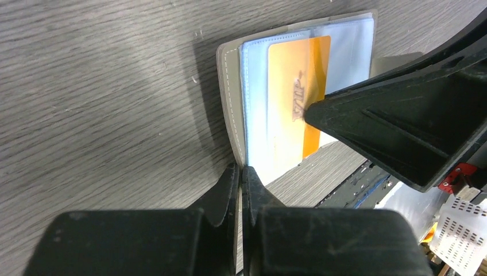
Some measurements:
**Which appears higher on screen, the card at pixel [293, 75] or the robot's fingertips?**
The card at pixel [293, 75].

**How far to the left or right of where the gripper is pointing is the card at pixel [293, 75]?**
3.3 cm to the right.

